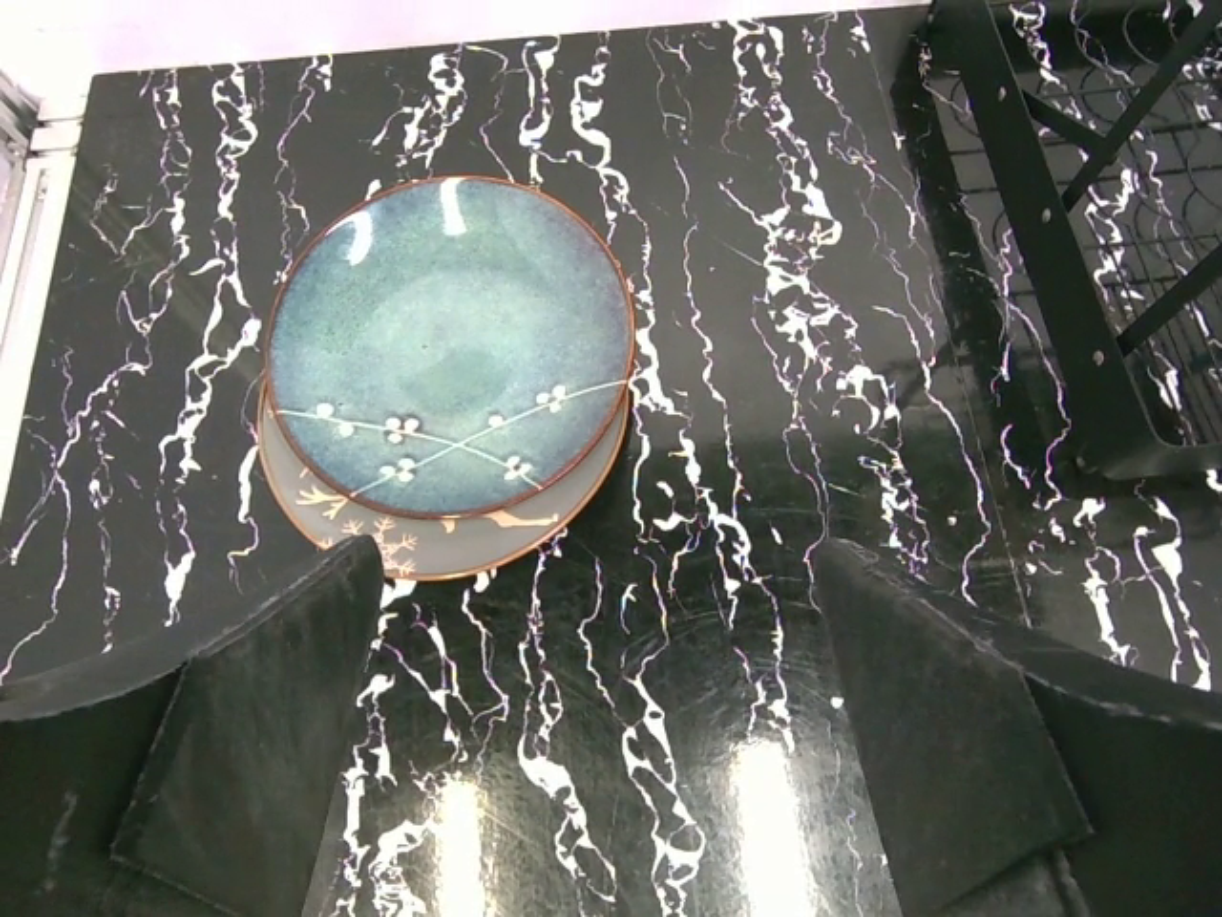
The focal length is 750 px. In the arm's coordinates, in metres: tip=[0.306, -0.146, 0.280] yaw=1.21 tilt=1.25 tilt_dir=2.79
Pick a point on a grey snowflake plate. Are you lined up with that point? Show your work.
Grey snowflake plate: at (422, 549)
Going straight down, the gripper lands at: (613, 691)
Offset right in the picture ≈ -0.103 m
Offset up in the picture ≈ 0.070 m
Picture right, in the arm's axes = (cos(yaw), sin(yaw)) = (cos(1.21), sin(1.21)) = (0.353, 0.936)
Picture up, in the arm's axes = (-sin(yaw), cos(yaw)) = (-0.936, 0.353)
Move = offset right * picture right + offset up * picture up = -0.103 * (0.353, 0.936) + 0.070 * (-0.936, 0.353) = (-0.102, -0.072) m
Goal = tip + move = (0.306, -0.146) + (-0.102, -0.072) = (0.204, -0.218) m
Length of the move = sqrt((-0.102)^2 + (-0.072)^2) = 0.125 m
Lined up (within 0.02 m)? 0.125 >= 0.02, so no
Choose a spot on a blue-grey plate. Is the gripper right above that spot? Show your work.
Blue-grey plate: at (451, 342)
Going straight down, the gripper lands at: (613, 691)
Offset right in the picture ≈ -0.099 m
Offset up in the picture ≈ 0.195 m
Picture right, in the arm's axes = (cos(yaw), sin(yaw)) = (cos(1.21), sin(1.21)) = (0.353, 0.936)
Picture up, in the arm's axes = (-sin(yaw), cos(yaw)) = (-0.936, 0.353)
Move = offset right * picture right + offset up * picture up = -0.099 * (0.353, 0.936) + 0.195 * (-0.936, 0.353) = (-0.217, -0.024) m
Goal = tip + move = (0.306, -0.146) + (-0.217, -0.024) = (0.089, -0.170) m
Length of the move = sqrt((-0.217)^2 + (-0.024)^2) = 0.218 m
Lined up (within 0.02 m)? 0.218 >= 0.02, so no
